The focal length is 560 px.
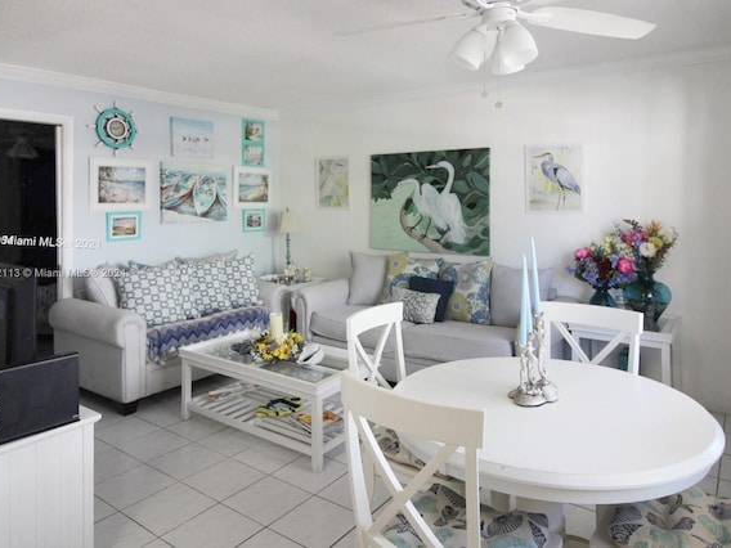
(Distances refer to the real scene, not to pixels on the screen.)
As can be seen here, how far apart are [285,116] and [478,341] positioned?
10.7ft

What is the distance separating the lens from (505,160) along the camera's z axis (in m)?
4.32

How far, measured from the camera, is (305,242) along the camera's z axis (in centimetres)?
569

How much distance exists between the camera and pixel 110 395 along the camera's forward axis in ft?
12.2

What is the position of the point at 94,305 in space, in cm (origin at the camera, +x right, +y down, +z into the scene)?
(-185, 22, 383)

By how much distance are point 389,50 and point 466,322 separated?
6.49 feet

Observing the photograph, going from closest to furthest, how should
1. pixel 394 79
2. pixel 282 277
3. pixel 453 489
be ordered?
pixel 453 489 < pixel 394 79 < pixel 282 277

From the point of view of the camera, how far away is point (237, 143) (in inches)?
212

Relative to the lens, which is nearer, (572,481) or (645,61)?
(572,481)

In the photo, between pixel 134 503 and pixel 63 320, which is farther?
pixel 63 320

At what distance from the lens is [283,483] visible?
281 cm

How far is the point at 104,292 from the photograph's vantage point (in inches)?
160

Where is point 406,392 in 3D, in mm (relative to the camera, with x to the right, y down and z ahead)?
(141, 413, 1927)

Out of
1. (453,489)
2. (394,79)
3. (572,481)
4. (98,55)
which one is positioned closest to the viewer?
(572,481)

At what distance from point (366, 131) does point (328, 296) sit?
1.56 metres

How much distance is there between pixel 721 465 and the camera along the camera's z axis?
293 centimetres

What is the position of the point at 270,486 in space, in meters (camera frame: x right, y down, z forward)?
(-0.47, 1.06, 2.77)

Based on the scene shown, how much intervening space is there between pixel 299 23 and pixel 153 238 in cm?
254

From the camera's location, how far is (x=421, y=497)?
172cm

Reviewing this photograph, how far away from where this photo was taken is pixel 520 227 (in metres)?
4.30

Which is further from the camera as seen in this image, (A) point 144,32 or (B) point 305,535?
(A) point 144,32

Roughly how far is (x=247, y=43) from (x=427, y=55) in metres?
1.12

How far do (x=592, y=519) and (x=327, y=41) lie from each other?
9.31ft
